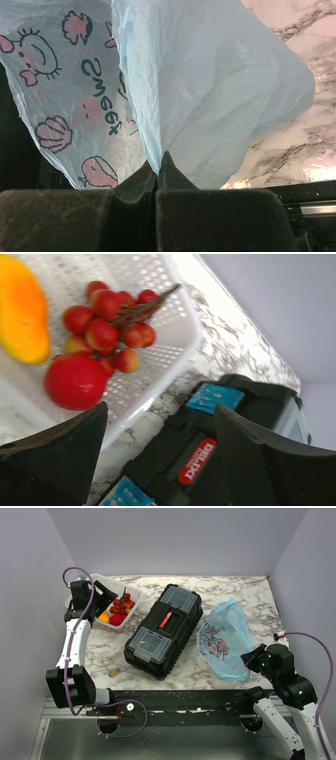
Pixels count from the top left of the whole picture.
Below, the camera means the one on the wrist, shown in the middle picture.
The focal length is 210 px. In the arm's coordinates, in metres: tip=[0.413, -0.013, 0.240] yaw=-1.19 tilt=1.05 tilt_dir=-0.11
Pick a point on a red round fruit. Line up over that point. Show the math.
Red round fruit: at (76, 382)
Going straight down, the gripper lands at: (92, 397)
Error right in the picture ≈ -0.019 m
Error up in the picture ≈ 0.020 m
Picture right, in the arm's axes = (cos(yaw), sin(yaw)) = (cos(-1.19), sin(-1.19)) = (0.372, -0.928)
Picture up, in the arm's axes = (-sin(yaw), cos(yaw)) = (0.928, 0.372)
Move = error right × picture right + error up × picture up = -0.019 × (0.372, -0.928) + 0.020 × (0.928, 0.372) = (0.011, 0.025) m
Goal = tip + move = (0.413, -0.013) + (0.011, 0.025) = (0.424, 0.012) m
Distance to move = √(0.011² + 0.025²) = 0.027 m
Lined up before the move (within 0.02 m)? 0.027 ≥ 0.02, so no
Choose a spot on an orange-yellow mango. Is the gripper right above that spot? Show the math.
Orange-yellow mango: at (24, 317)
Going straight down, the gripper lands at: (92, 397)
Error right in the picture ≈ -0.071 m
Error up in the picture ≈ 0.090 m
Picture right, in the arm's axes = (cos(yaw), sin(yaw)) = (cos(-1.19), sin(-1.19)) = (0.372, -0.928)
Picture up, in the arm's axes = (-sin(yaw), cos(yaw)) = (0.928, 0.372)
Move = error right × picture right + error up × picture up = -0.071 × (0.372, -0.928) + 0.090 × (0.928, 0.372) = (0.057, 0.099) m
Goal = tip + move = (0.413, -0.013) + (0.057, 0.099) = (0.470, 0.086) m
Distance to move = √(0.057² + 0.099²) = 0.114 m
Lined up (within 0.02 m)? 0.114 ≥ 0.02, so no
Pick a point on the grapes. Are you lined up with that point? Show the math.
Grapes: at (113, 322)
Going straight down, the gripper lands at: (92, 397)
Error right in the picture ≈ 0.028 m
Error up in the picture ≈ 0.100 m
Picture right, in the arm's axes = (cos(yaw), sin(yaw)) = (cos(-1.19), sin(-1.19)) = (0.372, -0.928)
Picture up, in the arm's axes = (-sin(yaw), cos(yaw)) = (0.928, 0.372)
Move = error right × picture right + error up × picture up = 0.028 × (0.372, -0.928) + 0.100 × (0.928, 0.372) = (0.103, 0.011) m
Goal = tip + move = (0.413, -0.013) + (0.103, 0.011) = (0.516, -0.002) m
Distance to move = √(0.103² + 0.011²) = 0.104 m
Lined up (within 0.02 m)? 0.104 ≥ 0.02, so no
